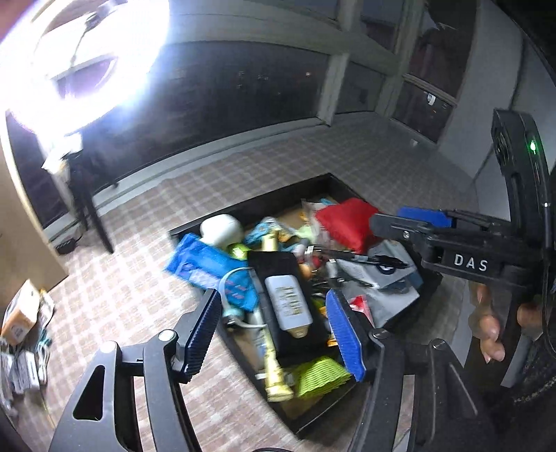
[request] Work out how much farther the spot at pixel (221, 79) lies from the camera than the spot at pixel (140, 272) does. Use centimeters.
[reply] about 13.3 cm
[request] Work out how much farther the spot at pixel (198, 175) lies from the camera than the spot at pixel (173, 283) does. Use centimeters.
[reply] about 17.0 cm
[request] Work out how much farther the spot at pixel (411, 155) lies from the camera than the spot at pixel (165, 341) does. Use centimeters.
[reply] about 69.8 cm
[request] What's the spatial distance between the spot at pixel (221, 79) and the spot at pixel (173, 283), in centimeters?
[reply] about 47.8 cm
